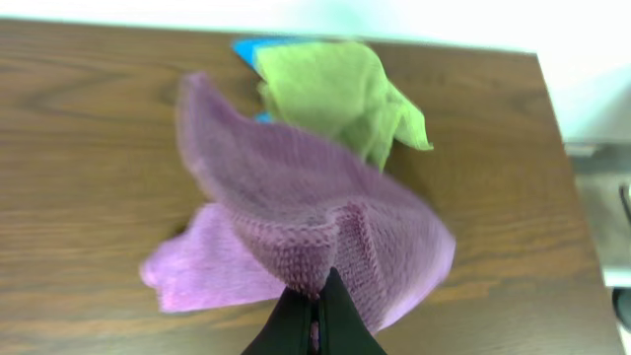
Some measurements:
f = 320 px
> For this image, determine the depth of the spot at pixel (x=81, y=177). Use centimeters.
Approximately 33.2 centimeters.
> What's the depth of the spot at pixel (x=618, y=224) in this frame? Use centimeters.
Approximately 143.0 centimeters.
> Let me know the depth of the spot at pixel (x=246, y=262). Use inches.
Approximately 12.3 inches.
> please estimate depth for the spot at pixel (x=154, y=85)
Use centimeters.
Approximately 37.2 centimeters.
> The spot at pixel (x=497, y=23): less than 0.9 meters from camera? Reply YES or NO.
YES.
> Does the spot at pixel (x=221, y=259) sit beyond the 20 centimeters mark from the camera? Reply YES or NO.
YES.
